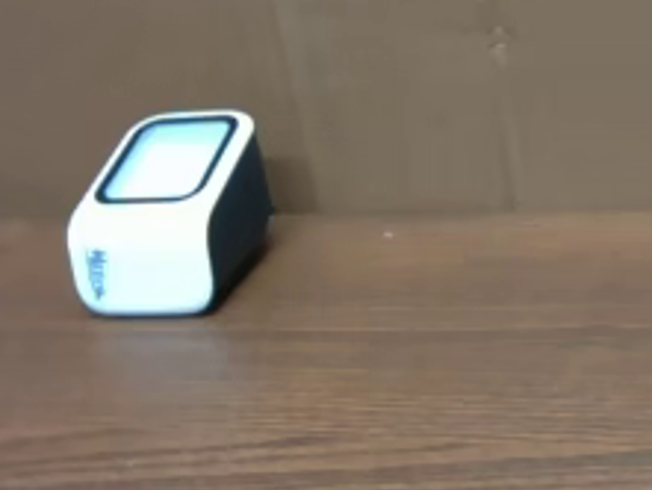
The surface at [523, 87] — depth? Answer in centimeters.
61.0

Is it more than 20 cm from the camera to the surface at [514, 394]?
Yes

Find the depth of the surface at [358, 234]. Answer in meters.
0.659

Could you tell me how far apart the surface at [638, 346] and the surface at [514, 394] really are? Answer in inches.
2.7

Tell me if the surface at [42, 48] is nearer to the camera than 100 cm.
Yes

